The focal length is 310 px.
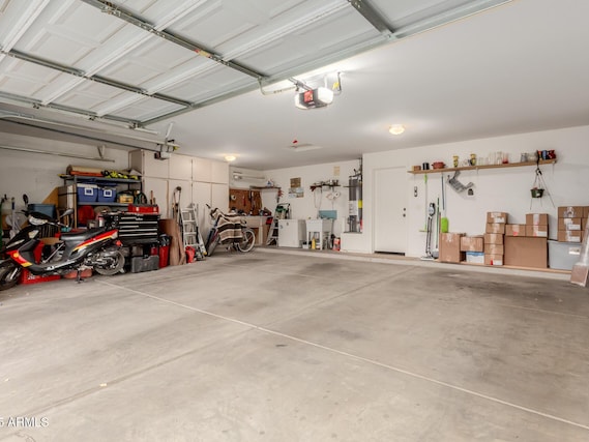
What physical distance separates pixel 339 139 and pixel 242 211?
168 inches

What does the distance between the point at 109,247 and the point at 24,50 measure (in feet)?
10.8

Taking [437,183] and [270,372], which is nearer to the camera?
[270,372]

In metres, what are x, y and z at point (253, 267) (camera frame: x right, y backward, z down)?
(-0.83, -6.24, 0.94)

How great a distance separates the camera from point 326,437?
4.71 feet

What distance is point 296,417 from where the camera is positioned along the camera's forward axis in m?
1.59

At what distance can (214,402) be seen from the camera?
1742 mm

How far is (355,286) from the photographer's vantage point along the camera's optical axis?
14.9 ft

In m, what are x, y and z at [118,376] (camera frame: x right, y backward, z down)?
(-1.16, -2.08, 1.03)

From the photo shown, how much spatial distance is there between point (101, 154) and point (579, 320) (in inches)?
336

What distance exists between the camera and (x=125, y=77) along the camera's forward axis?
3411 millimetres

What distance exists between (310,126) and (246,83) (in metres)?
2.11

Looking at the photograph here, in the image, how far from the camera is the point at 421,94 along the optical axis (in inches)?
155

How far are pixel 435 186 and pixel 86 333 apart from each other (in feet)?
22.1

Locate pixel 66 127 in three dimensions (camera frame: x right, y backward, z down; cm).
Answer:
(-395, -549, -162)

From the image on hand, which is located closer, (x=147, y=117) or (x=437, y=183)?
(x=147, y=117)

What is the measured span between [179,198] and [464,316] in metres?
6.90

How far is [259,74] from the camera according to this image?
3283mm

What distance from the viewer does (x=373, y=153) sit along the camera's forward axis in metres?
7.78

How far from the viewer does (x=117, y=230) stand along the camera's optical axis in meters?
5.46

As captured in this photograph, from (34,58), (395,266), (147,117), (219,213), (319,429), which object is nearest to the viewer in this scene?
(319,429)

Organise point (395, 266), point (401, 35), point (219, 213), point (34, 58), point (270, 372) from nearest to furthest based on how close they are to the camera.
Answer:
point (270, 372), point (401, 35), point (34, 58), point (395, 266), point (219, 213)

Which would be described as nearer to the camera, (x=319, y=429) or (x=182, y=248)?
(x=319, y=429)
